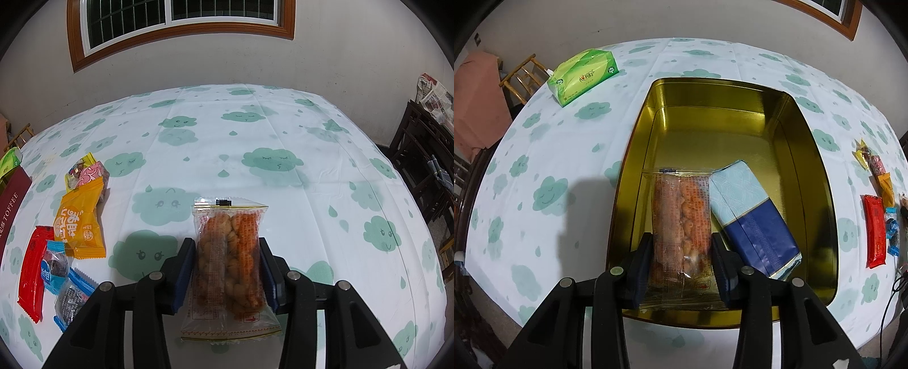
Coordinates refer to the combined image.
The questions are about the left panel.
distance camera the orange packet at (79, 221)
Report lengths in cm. Maybe 11.5 cm.
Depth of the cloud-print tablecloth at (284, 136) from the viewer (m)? The cloud-print tablecloth at (284, 136) sits about 0.231 m away.
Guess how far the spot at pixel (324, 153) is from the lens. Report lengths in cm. The camera is 20.8 cm from the spot at pixel (324, 153).
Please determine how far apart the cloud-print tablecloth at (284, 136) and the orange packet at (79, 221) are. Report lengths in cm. 26.8 cm or so.
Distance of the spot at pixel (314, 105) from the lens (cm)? It's about 33.7 cm away.
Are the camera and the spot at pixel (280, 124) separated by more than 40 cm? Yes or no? No.
